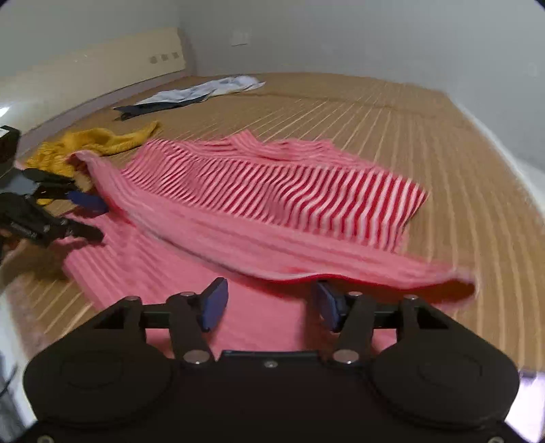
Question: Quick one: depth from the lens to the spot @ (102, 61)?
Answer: 122.7cm

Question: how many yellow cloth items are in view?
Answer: just one

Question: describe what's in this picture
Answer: A reddish-pink garment is spread on a brown striped bed-like surface, with a yellow cloth and a dark and grey cloth nearby, a black gripper at the bottom and black robot parts at the left edge.

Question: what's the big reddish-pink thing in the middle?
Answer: It's a piece of fabric that looks like a garment, lying loosely spread out.

